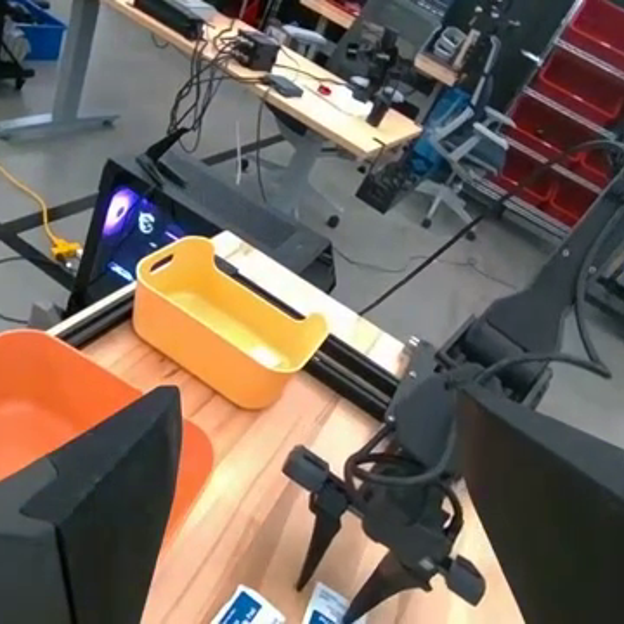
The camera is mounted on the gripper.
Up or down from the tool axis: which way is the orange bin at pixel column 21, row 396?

You'd move down.

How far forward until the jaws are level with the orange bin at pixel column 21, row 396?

I'd say 33.2 cm.

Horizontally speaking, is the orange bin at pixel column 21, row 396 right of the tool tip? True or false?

false

